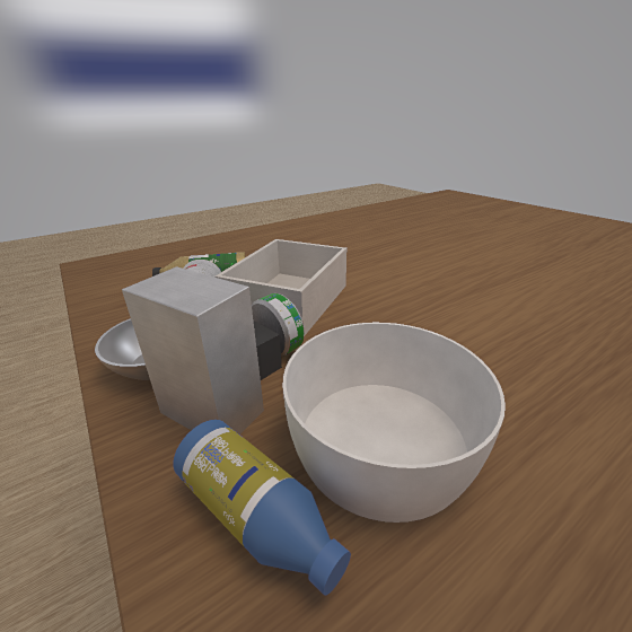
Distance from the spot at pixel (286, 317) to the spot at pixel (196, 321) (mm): 179 mm
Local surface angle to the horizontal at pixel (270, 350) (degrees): 90°
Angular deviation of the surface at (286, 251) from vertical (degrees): 0°
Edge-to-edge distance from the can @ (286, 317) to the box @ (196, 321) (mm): 81 mm
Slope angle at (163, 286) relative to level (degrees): 0°
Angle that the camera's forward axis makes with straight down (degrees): 60°
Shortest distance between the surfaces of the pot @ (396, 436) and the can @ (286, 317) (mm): 68 mm
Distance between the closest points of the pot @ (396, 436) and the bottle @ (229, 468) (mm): 15 mm
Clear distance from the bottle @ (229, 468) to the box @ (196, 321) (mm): 6 mm
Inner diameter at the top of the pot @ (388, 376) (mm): 191 mm
